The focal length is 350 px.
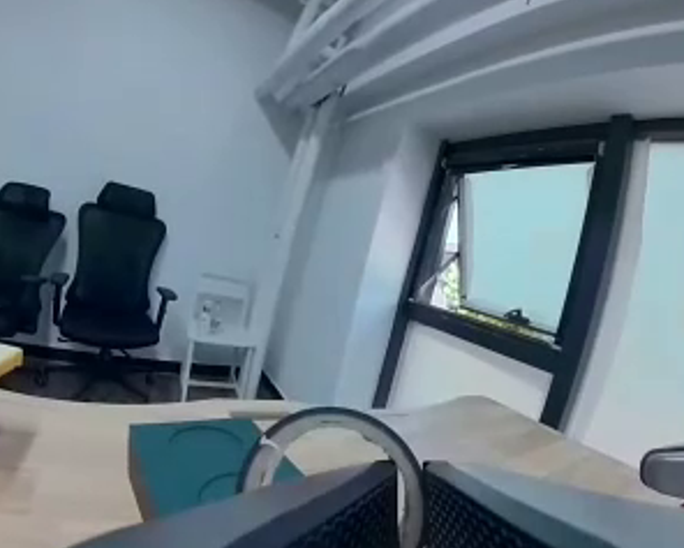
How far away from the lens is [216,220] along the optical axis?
7.916 feet

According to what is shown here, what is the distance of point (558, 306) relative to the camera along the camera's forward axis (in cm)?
134.3

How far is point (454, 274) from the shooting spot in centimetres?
189.9

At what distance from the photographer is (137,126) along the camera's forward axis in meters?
2.064

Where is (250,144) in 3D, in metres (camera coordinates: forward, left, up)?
(2.452, 0.664, 0.914)

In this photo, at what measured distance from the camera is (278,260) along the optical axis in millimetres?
2168

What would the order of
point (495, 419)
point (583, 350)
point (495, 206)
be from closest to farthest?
point (495, 419), point (583, 350), point (495, 206)

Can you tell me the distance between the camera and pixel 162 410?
1.751 ft

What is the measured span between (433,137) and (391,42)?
0.557 meters

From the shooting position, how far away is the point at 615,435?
855 millimetres

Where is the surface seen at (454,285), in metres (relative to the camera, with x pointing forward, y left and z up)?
(1.913, -0.635, -0.063)

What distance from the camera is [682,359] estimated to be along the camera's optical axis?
0.730m

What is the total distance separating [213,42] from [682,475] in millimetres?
2897

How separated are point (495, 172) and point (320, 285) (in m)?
1.175

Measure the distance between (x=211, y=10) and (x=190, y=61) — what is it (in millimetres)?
414

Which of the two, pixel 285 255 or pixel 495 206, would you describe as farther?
pixel 285 255

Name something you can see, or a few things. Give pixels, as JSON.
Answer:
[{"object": "thin pale ring", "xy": [333, 419]}]

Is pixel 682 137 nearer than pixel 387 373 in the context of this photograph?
Yes
